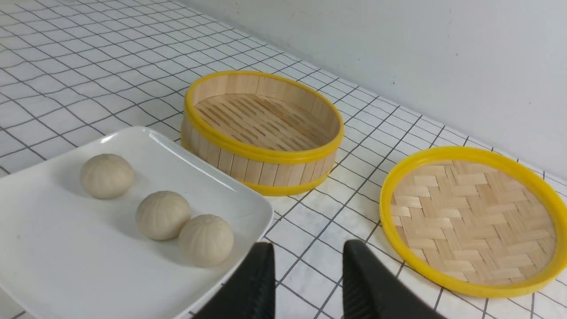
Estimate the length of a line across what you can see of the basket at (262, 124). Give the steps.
Physical size ≈ 22.3 cm
Opposite edges: (190, 86), (331, 167)
Size in the image = √((331 − 190)² + (167 − 86)²) = 163 px
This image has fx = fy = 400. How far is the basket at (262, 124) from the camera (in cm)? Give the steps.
Depth = focal length × physical size / size in the image = 400 × 22.3 / 163 = 54.7 cm
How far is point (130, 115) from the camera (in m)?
0.579
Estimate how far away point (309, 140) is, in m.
0.578
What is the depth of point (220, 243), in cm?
38.2
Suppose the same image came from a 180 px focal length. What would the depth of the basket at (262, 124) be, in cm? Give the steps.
Depth = focal length × physical size / size in the image = 180 × 22.3 / 163 = 24.6 cm
